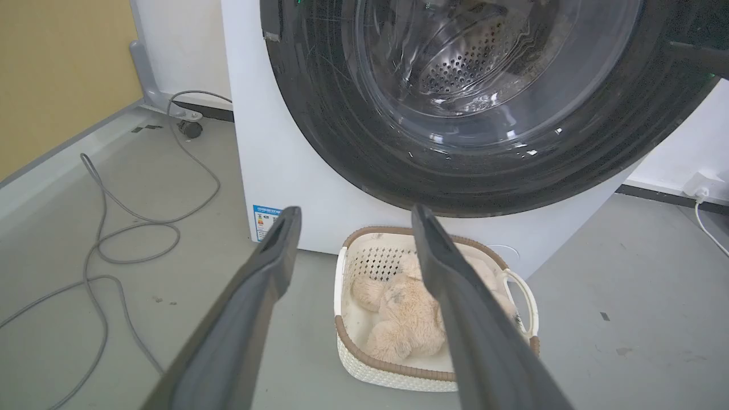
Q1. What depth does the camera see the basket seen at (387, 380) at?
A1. around 0.415 m

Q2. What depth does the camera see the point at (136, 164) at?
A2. around 0.788 m

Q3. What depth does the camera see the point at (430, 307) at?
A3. around 0.456 m

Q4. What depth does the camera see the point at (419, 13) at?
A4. around 0.347 m

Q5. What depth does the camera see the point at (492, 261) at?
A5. around 0.514 m

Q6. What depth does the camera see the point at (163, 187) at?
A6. around 0.736 m

